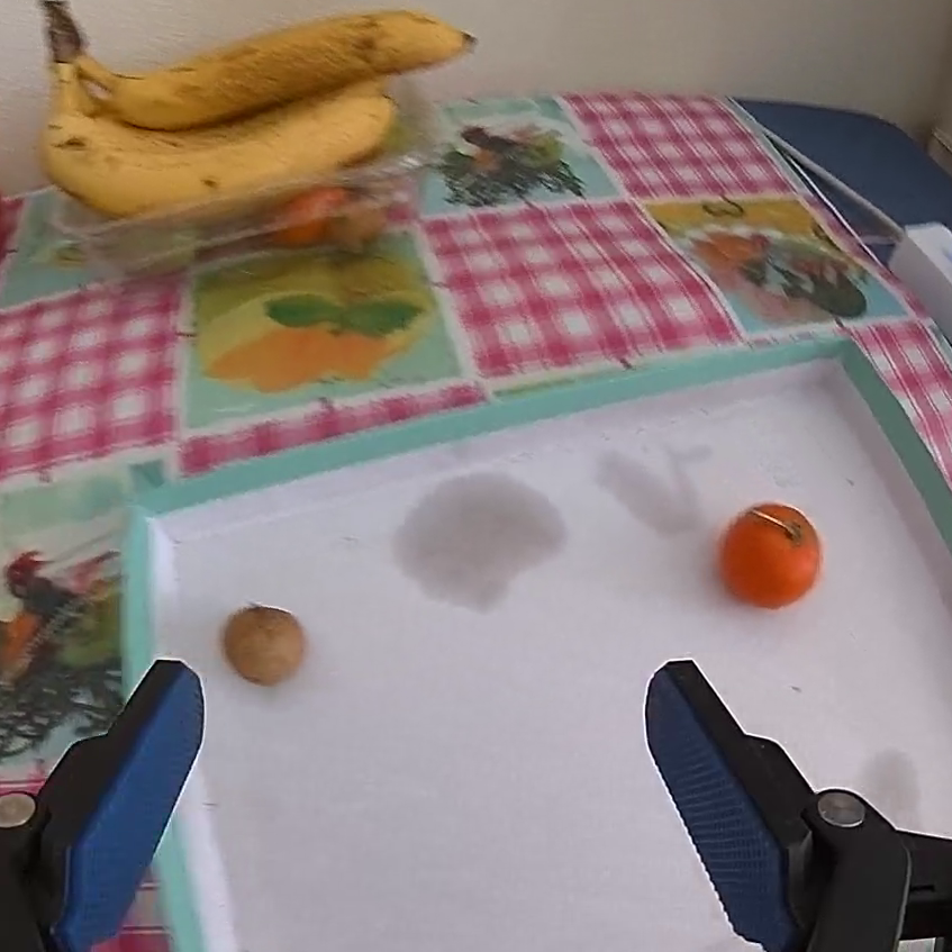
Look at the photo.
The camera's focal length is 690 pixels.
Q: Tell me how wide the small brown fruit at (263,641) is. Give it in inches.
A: 1 in
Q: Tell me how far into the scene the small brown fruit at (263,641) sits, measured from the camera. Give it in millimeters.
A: 200 mm
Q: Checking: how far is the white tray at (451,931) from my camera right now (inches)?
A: 7 in
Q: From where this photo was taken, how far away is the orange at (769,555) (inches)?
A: 8 in
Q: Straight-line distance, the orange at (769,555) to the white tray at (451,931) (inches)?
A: 6 in
